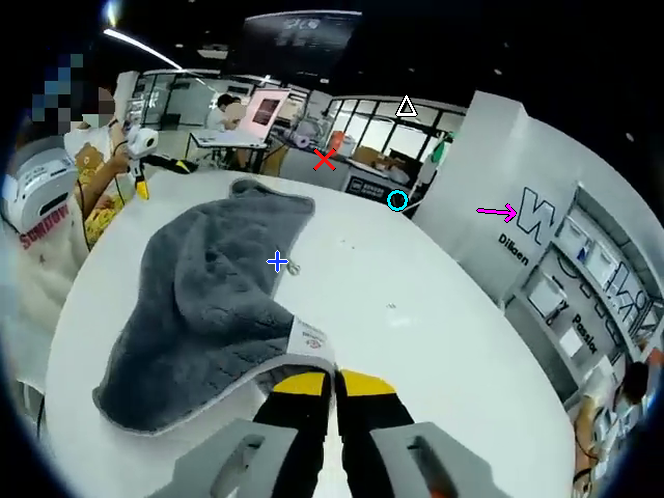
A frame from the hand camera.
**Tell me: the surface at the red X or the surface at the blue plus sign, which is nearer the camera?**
In the depth comparison of the surface at the red X and the surface at the blue plus sign, the closer one is the surface at the blue plus sign.

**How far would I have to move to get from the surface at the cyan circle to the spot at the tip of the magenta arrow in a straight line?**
Between the surface at the cyan circle and the spot at the tip of the magenta arrow, the distance is 1.49m.

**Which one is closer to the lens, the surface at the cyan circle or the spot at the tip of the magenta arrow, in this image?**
Of the surface at the cyan circle and the spot at the tip of the magenta arrow, the lower depth value goes to the spot at the tip of the magenta arrow.

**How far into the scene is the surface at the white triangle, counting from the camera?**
Measured from the camera, the surface at the white triangle is 3.48m away.

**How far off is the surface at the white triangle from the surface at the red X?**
A straight line from the surface at the red X to the surface at the white triangle would be 3.20m long.

